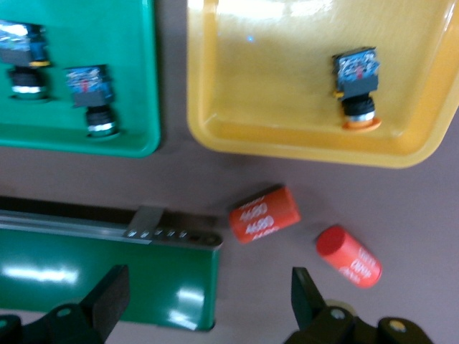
Prompt: Does the yellow tray seen at (262, 80) fall outside a 100 mm radius around the gripper's fingertips? Return JSON.
Response: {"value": true}

Prompt: Moving the green tray seen at (90, 32) horizontally to reach the yellow tray seen at (262, 80): right or left? Return JSON.
Response: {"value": "right"}

Prompt: Which way in the image should the gripper move, vertically, to close in on the green tray seen at (90, 32)? Reply with up or down. Return JSON.
Response: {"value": "up"}

